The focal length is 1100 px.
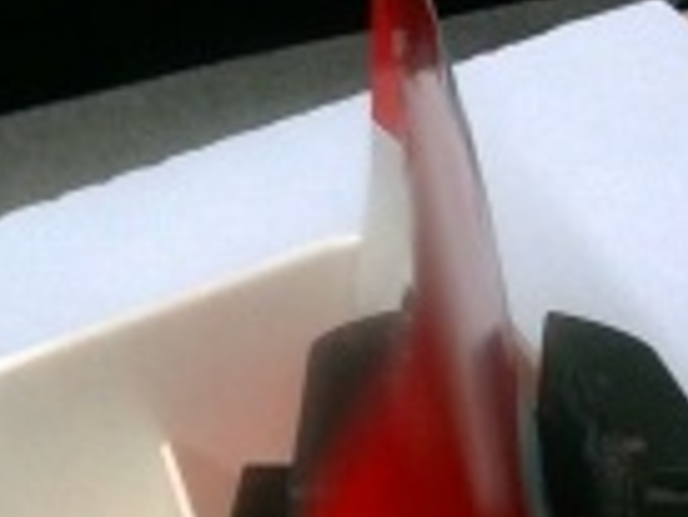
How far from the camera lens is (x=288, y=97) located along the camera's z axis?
1.44m

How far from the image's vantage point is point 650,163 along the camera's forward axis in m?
0.37

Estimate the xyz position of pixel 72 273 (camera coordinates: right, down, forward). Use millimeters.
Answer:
(-89, 6, 362)

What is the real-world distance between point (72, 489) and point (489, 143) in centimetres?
21.1

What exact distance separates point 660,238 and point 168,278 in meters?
0.16

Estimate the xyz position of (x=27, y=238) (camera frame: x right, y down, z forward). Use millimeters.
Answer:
(-108, -6, 377)

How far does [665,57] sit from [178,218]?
0.19 meters

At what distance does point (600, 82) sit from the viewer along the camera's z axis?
0.41 m

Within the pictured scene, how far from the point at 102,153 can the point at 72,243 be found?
3.572 feet

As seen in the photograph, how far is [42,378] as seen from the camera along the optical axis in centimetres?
21.1

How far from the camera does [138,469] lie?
234 mm

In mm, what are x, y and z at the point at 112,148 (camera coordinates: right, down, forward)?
(-297, -140, 1434)

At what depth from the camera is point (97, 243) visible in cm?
37.2

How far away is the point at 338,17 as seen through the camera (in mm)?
1357

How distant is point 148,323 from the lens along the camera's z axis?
0.21 metres

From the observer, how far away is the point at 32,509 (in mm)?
229
